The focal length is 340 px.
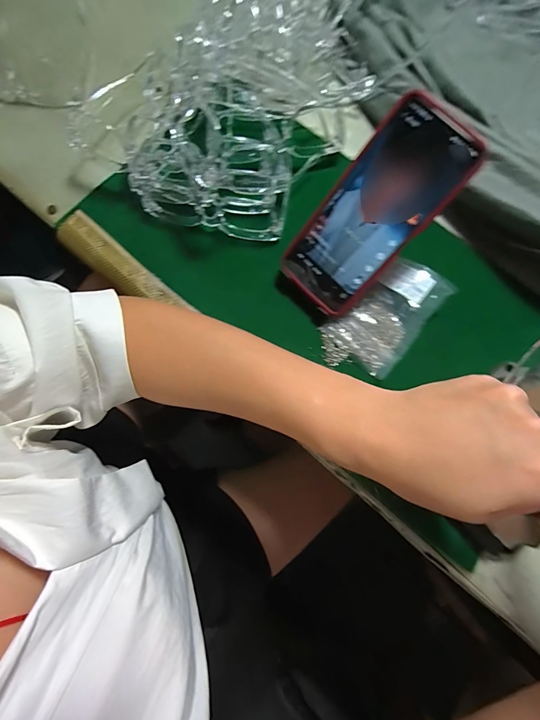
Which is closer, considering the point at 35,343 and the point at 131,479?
the point at 35,343

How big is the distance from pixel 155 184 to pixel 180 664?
388 mm

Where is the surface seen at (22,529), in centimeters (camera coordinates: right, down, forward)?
(-12.8, 8.8, 17.9)

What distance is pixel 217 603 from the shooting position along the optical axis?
0.555 m

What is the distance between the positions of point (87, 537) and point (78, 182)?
1.150 feet

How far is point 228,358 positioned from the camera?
8.99 inches

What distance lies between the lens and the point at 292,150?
0.368 m

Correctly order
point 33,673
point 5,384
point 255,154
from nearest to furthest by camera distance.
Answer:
point 33,673
point 5,384
point 255,154

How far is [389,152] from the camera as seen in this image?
270mm

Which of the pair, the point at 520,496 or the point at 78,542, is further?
the point at 78,542

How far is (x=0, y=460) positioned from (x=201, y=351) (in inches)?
4.75

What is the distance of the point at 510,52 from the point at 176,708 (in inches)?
29.25

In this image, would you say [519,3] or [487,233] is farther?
[519,3]

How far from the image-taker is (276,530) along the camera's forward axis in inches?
19.16

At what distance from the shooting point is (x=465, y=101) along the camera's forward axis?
1.226 feet

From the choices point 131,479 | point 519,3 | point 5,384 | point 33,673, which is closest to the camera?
point 33,673

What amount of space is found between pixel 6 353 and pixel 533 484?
0.282m

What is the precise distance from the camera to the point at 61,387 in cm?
21.7

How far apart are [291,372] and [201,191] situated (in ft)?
0.752

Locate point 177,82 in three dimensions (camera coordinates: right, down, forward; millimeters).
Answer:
(-90, -270, 334)

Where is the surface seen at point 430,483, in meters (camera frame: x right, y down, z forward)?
(0.084, 0.064, 0.179)

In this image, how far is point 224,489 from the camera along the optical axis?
505 mm

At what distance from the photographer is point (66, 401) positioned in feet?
0.728
